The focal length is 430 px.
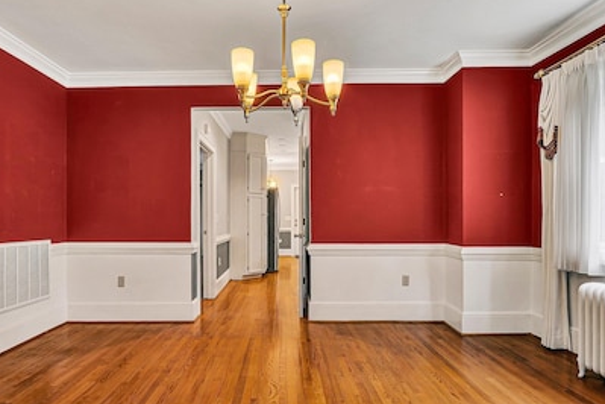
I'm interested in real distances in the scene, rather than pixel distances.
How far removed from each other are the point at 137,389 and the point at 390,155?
3.25 meters

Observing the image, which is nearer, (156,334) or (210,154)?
(156,334)

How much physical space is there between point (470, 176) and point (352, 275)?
161 centimetres

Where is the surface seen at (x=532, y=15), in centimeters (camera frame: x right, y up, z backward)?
(183, 147, -334)

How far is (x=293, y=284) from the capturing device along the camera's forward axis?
7292 millimetres

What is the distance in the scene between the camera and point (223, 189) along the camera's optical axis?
7.41 metres

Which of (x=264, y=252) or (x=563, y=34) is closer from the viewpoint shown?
(x=563, y=34)

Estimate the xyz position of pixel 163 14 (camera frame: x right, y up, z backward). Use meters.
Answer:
(-1.07, 1.44, -3.35)

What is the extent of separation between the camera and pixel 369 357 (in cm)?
348

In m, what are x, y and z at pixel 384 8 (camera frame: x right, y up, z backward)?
(0.62, 1.45, -3.21)

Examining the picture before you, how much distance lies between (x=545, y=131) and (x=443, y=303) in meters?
2.00

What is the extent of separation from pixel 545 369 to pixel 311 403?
1.85 meters

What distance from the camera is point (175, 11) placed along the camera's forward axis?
3.29 m

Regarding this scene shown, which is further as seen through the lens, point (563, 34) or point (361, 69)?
point (361, 69)

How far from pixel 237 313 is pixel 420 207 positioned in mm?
2498

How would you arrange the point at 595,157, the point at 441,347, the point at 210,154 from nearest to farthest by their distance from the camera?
the point at 595,157
the point at 441,347
the point at 210,154

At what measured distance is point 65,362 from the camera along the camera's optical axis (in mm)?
3451

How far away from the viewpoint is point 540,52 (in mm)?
3925

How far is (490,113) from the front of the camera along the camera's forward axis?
4.12 meters

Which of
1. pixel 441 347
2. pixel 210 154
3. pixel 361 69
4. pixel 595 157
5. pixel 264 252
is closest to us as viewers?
pixel 595 157

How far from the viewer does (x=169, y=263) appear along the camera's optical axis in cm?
472

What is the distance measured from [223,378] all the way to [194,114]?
9.54 feet

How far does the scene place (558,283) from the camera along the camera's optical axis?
3542mm
